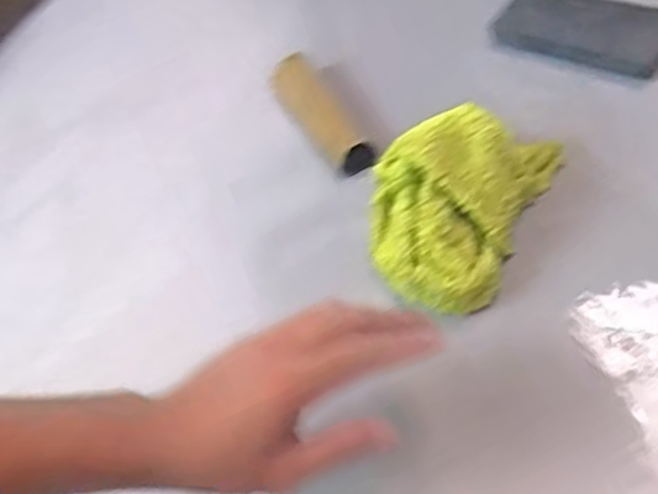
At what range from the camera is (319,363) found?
412 millimetres

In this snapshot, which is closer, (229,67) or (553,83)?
(553,83)

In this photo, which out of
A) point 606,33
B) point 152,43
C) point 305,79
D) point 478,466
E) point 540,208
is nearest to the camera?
point 478,466

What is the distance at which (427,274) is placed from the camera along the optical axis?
0.52 metres

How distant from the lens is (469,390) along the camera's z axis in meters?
0.51

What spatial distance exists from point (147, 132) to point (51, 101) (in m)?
0.19

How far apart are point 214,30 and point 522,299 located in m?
0.46

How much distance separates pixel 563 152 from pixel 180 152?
33.1 cm

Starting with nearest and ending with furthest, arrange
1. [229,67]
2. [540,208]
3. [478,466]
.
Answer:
[478,466] → [540,208] → [229,67]

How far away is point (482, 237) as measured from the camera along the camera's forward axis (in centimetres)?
52.4

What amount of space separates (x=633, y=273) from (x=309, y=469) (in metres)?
0.25

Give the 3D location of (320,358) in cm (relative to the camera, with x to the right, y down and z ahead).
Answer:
(-0.4, 5.8, 41.3)

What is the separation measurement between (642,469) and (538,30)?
36.4cm

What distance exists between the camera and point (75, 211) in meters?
0.72

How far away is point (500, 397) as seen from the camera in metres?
0.51

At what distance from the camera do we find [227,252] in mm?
623

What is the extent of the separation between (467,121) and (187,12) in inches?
17.24

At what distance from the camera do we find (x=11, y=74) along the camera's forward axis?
95.4 cm

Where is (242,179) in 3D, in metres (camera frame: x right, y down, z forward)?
(-0.072, -0.056, 0.658)

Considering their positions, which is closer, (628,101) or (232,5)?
(628,101)

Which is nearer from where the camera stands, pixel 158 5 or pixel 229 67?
pixel 229 67

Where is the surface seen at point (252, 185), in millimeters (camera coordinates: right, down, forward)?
(-63, -50, 651)

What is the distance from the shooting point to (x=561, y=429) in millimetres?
488
